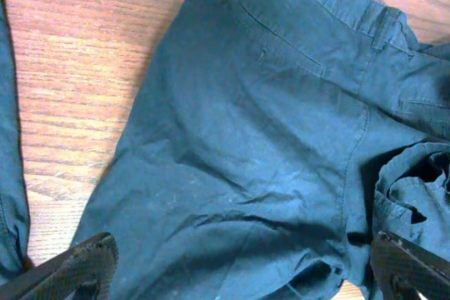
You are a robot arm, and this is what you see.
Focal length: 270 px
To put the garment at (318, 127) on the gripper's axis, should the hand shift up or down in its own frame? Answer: down
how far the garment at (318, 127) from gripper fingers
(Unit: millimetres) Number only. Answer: 224
